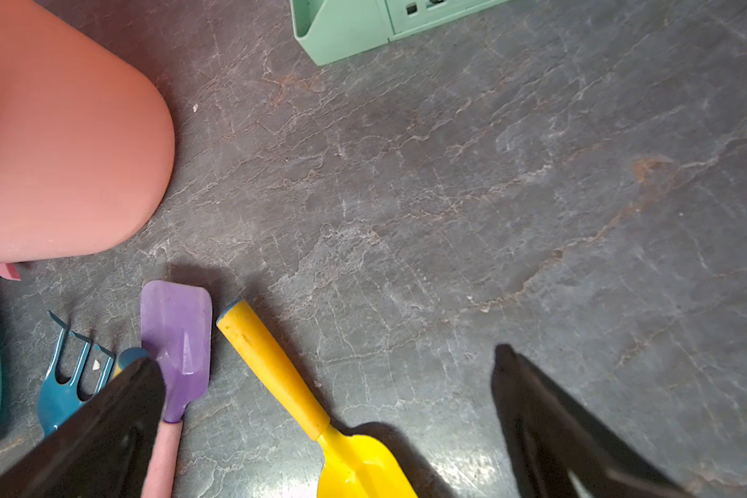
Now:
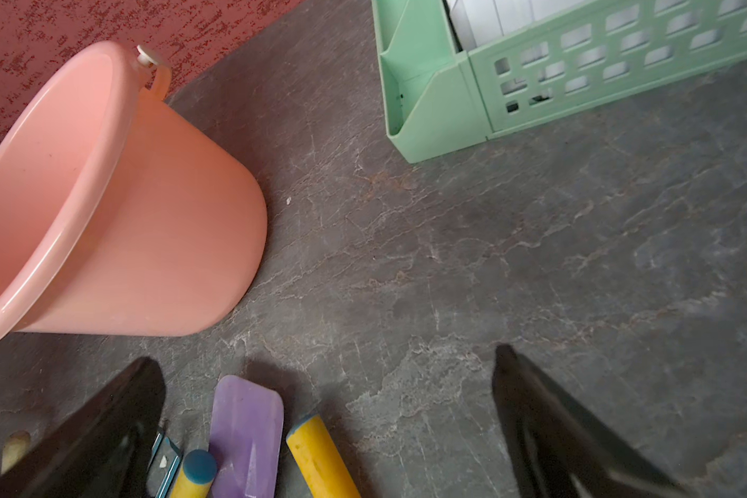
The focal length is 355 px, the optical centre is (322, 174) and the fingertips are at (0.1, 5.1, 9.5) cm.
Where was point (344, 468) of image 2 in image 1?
[270, 335]
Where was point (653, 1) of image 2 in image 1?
out of view
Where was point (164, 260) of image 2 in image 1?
[61, 181]
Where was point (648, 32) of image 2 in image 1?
out of view
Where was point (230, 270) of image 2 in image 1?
[139, 184]
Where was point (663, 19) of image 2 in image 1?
out of view
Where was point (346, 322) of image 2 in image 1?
[264, 219]
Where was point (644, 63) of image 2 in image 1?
out of view
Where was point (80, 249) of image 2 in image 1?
out of view
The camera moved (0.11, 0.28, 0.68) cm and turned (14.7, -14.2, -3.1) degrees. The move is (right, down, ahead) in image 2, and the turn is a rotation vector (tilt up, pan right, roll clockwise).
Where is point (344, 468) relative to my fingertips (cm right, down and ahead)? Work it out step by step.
Match in image 1: (270, 335)
Lens distortion: small
Corrected for the turn = (270, 335) rotated by (-14.7, 14.2, 3.1) degrees = (345, 459)
Shift in y = 459 - 468 = -9 px, too small to triangulate
Estimated depth ~ 22.0 cm
Right of the camera ~ 1.4 cm
Down from the camera ~ 17.0 cm
From the fingertips = (right, down, depth) - fingertips = (1.4, 17.0, 22.0) - (0.1, 5.1, 9.5) = (1.3, 11.9, 12.5) cm
Between the fingers? no
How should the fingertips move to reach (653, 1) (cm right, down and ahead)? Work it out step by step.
Match in image 1: out of view, so can't triangulate
Estimated depth ~ 17.7 cm
Right of the camera ~ 16.5 cm
Down from the camera ~ -8.1 cm
From the fingertips = (right, down, depth) - fingertips = (16.5, -8.1, 17.7) - (0.1, 5.1, 9.5) = (16.4, -13.2, 8.2) cm
Between the fingers? no
